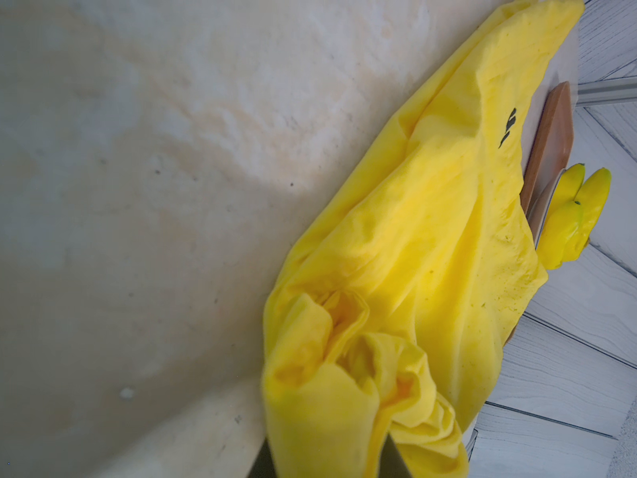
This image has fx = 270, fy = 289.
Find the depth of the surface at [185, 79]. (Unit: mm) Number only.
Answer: 69
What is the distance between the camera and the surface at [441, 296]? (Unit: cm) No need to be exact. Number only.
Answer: 18
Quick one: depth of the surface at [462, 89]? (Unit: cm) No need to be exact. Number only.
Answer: 14
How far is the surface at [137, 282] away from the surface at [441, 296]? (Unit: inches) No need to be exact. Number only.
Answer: 7
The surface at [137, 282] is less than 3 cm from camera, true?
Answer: No
